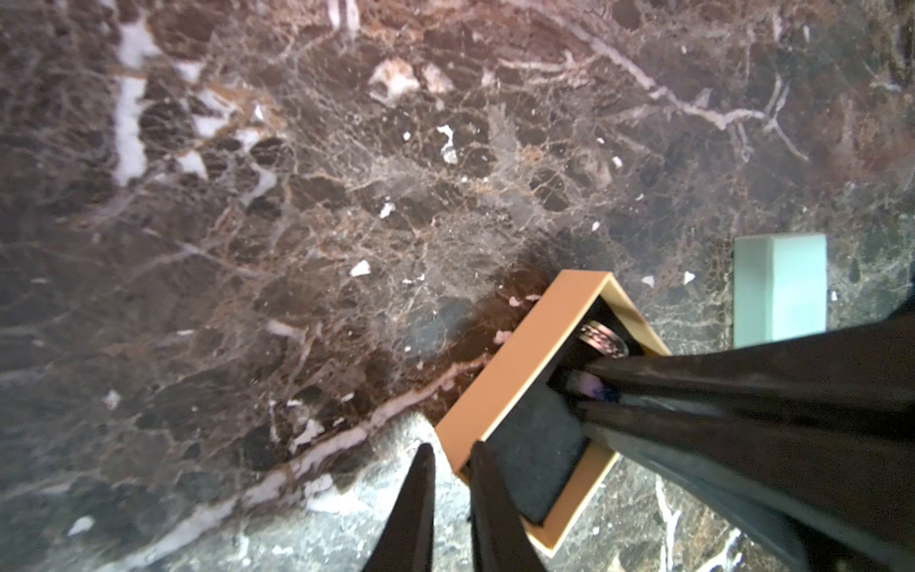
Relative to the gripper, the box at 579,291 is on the right.
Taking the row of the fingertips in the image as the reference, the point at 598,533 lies below it.
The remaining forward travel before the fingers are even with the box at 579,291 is 3.5 cm.
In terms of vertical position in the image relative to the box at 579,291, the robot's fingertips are further down.
